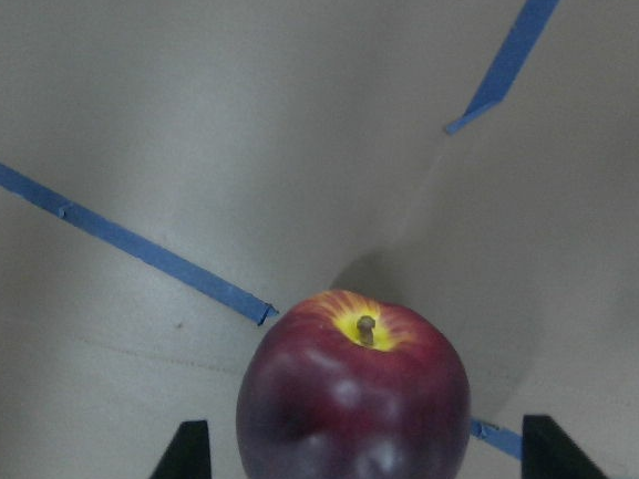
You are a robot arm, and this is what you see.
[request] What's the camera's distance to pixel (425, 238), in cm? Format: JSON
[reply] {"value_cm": 19.9}
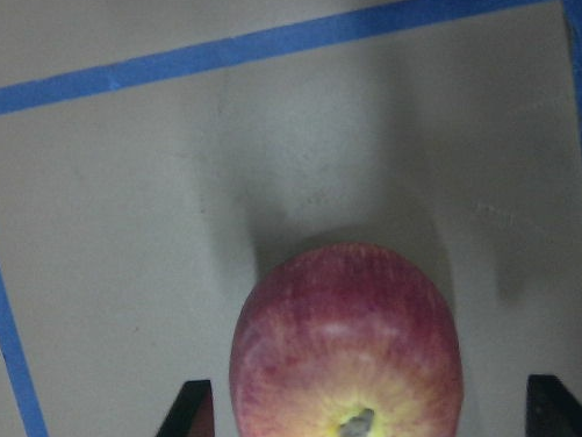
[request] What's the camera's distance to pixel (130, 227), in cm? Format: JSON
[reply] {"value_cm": 21.4}
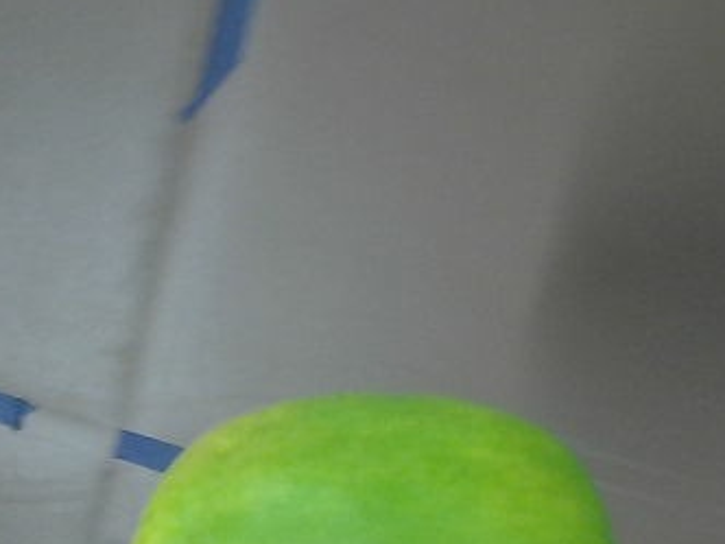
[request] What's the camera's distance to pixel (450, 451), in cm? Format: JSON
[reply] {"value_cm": 15.9}
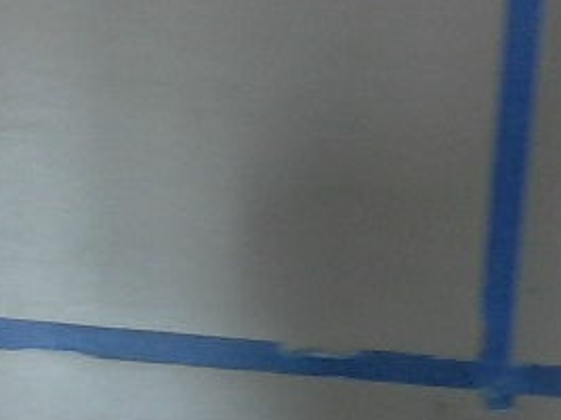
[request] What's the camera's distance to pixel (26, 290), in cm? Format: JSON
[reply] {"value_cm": 28.8}
